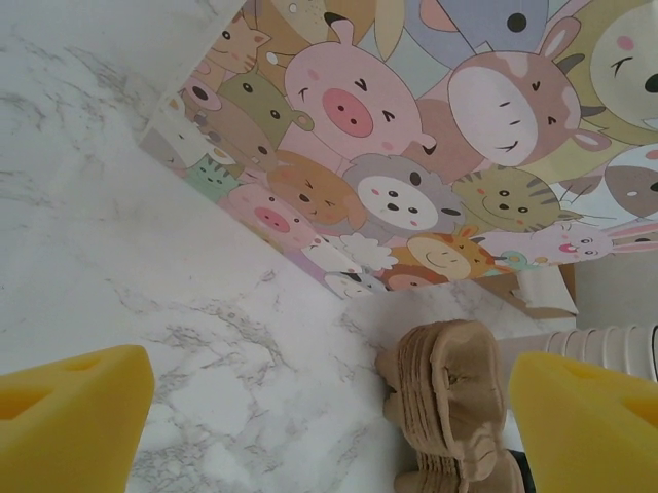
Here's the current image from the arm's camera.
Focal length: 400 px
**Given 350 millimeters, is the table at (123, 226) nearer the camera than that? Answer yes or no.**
yes

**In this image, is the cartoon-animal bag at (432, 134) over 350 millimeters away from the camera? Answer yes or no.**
no

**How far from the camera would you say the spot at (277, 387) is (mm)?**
305

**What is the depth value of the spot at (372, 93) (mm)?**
167

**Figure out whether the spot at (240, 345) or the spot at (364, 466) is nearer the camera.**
spot at (240, 345)

